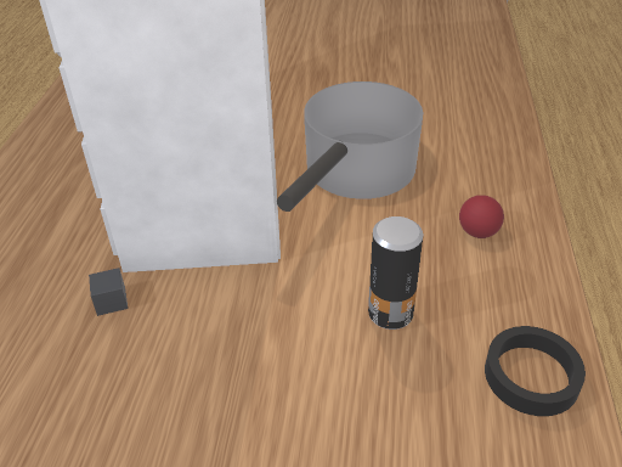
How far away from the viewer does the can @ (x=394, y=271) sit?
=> ~71.3 centimetres.
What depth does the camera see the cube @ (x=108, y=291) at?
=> ~78.3 centimetres.
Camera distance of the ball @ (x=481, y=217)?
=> ~85.4 centimetres.
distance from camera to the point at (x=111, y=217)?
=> ~79.4 centimetres.
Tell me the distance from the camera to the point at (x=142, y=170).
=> ~75.2 centimetres.
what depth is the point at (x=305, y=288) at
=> ~83.1 centimetres.
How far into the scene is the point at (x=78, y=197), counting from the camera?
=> ~97.2 centimetres.
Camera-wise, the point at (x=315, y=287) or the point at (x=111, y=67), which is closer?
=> The point at (x=111, y=67).
